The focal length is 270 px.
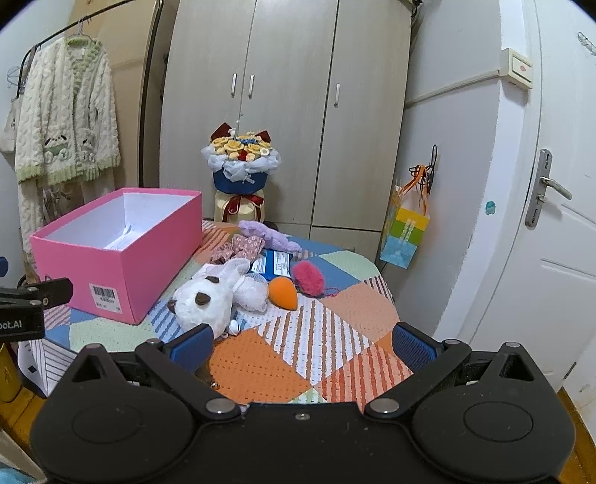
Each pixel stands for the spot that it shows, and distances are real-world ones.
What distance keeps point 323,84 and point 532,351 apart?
4.475ft

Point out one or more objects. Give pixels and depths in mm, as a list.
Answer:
- patchwork mat (335, 335): 364 mm

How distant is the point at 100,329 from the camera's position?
0.955 ft

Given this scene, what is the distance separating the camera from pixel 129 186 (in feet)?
3.894

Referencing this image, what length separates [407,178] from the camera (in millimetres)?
1066

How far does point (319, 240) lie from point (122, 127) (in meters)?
1.148

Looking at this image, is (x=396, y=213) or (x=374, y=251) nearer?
(x=396, y=213)

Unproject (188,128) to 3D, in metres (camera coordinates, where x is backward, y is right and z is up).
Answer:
(-1.005, -0.478, 0.573)

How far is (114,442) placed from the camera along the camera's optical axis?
1.38 inches

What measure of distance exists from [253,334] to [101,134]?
1216 millimetres

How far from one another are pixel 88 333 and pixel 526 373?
417mm

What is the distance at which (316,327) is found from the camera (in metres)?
0.376

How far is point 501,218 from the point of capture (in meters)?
0.581

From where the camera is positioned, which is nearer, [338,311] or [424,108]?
[338,311]

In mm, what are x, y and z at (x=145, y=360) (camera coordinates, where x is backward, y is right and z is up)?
(-70, -47, -29)

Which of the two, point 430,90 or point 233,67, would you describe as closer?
point 430,90

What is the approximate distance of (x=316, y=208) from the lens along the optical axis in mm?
1222

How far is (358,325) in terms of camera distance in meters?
0.393
